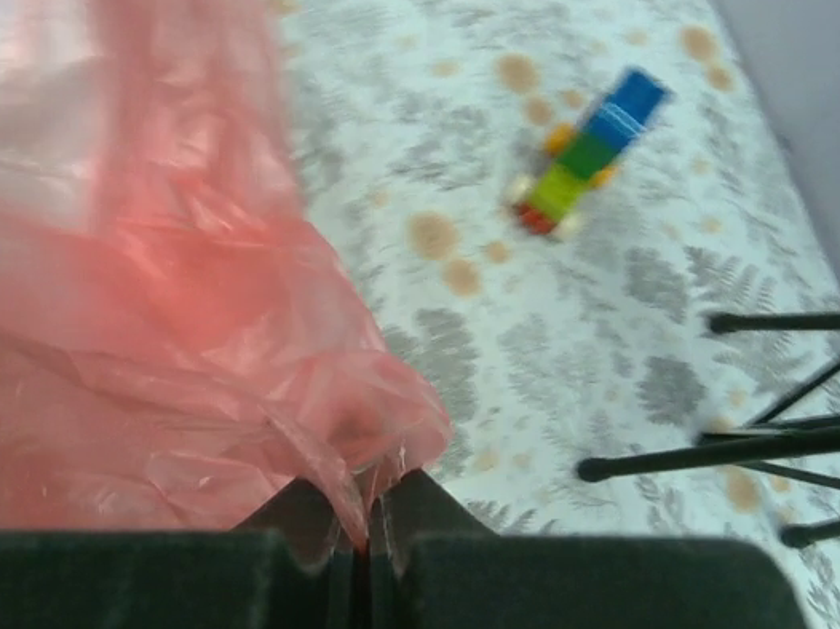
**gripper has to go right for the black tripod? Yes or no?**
yes

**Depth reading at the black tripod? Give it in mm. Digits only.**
348

